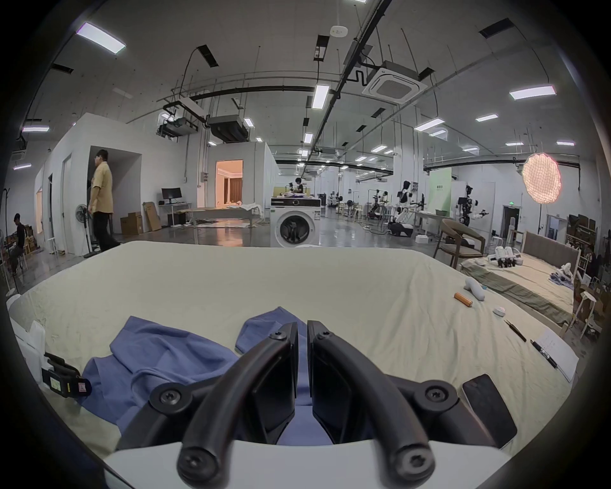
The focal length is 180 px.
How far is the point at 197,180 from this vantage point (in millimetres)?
5544

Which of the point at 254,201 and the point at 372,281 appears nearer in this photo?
the point at 372,281

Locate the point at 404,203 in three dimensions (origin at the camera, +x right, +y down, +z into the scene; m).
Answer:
(2.720, -1.147, 4.430)

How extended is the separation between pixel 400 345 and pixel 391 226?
485.1cm

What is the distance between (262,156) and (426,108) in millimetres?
7239

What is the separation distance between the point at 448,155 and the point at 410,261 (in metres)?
11.536

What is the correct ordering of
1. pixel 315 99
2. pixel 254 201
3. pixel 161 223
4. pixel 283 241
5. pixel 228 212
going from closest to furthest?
pixel 228 212 < pixel 283 241 < pixel 315 99 < pixel 161 223 < pixel 254 201

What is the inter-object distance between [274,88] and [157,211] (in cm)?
495.3

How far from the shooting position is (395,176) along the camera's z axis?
21.197 feet

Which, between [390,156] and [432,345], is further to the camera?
[390,156]

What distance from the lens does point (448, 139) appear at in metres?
6.350

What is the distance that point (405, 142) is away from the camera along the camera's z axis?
576.1 cm

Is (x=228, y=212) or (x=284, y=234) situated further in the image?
(x=284, y=234)

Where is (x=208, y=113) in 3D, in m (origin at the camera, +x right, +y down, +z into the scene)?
(-3.506, -4.721, 4.765)

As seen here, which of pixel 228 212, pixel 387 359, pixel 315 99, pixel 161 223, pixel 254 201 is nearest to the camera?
pixel 387 359

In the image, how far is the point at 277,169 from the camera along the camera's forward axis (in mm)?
7694

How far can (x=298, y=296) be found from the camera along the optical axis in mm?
490

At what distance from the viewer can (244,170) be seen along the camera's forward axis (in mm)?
6332

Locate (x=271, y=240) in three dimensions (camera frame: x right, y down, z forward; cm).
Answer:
(-40.4, -5.6, 211.9)

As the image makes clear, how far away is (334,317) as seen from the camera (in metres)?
0.398

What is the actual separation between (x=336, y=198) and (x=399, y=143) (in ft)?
11.852

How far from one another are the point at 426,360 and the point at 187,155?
761.6 cm

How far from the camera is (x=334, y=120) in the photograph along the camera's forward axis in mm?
7597
